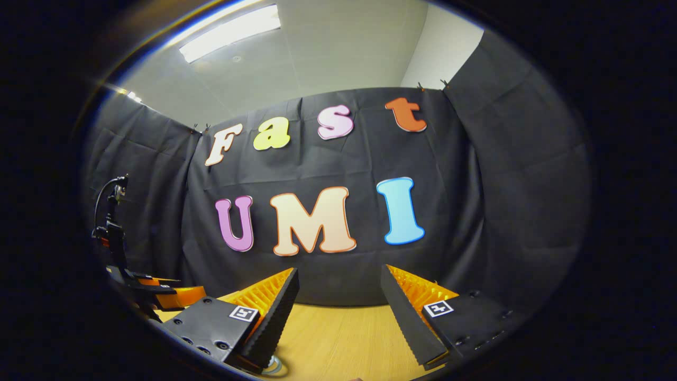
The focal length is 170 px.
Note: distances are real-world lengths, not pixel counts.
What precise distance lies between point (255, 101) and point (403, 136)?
8.123ft

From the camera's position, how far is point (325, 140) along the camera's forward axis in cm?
81.7

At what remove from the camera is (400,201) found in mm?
669

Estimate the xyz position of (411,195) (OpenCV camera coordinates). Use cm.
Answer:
(31.0, 0.5, 67.4)

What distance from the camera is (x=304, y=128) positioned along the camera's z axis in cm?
85.5

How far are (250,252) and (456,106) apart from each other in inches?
58.79

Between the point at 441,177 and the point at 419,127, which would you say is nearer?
the point at 441,177

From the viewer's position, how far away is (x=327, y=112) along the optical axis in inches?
34.01

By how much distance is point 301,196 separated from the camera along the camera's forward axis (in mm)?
720

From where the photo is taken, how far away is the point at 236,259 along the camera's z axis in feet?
2.245

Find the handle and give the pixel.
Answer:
[272, 365]

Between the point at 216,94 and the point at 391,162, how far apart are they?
272.3cm

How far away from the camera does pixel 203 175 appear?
833mm

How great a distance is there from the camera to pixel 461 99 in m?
0.666

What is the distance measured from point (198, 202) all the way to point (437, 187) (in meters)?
1.302

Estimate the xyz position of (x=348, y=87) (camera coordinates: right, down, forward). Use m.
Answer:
(0.142, -1.813, 2.055)

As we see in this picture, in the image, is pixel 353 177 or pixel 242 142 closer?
pixel 353 177

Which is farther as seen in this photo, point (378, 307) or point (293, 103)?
point (293, 103)
